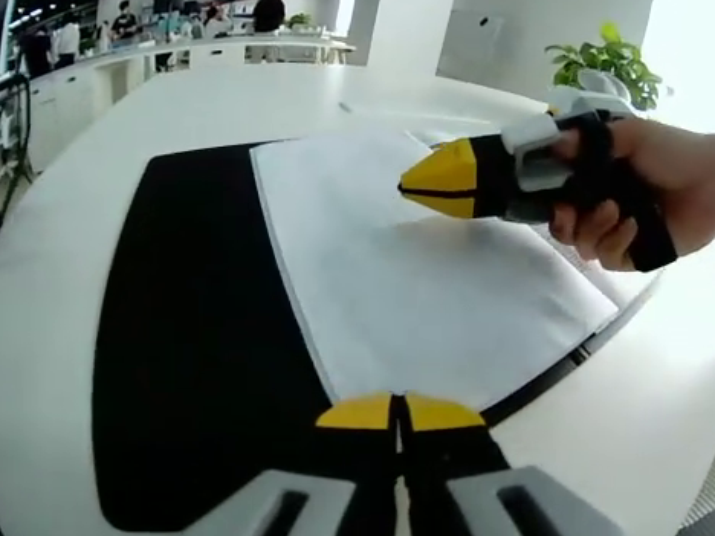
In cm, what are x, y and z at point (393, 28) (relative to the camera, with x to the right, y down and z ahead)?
(24.7, -208.0, 222.4)

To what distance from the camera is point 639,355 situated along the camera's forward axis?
14.8cm

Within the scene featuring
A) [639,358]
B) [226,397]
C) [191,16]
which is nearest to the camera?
[226,397]

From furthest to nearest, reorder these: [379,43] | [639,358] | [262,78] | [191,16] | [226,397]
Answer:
[191,16] → [379,43] → [262,78] → [639,358] → [226,397]

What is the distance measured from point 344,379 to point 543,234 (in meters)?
0.193

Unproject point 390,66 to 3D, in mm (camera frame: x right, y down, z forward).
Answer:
(252, -1828, 2505)

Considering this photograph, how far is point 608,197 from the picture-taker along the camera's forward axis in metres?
0.144

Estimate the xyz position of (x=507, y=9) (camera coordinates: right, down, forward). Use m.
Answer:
(1.388, -2.527, 2.126)

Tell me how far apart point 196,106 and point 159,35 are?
532.5 cm

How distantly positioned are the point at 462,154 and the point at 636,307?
18.9 centimetres

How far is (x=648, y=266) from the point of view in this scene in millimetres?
139

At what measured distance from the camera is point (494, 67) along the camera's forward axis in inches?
99.64

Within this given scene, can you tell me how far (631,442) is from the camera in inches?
4.08

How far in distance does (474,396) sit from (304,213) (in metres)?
0.160

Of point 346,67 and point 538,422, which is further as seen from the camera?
point 346,67

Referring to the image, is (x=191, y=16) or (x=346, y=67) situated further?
(x=191, y=16)

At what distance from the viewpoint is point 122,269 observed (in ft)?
0.530

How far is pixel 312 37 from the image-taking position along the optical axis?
244.1 centimetres

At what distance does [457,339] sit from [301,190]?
164 millimetres

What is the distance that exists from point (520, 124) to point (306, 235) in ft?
0.483

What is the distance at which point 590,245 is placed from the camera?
0.160 meters

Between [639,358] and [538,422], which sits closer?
[538,422]

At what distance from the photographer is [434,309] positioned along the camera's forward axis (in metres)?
0.165
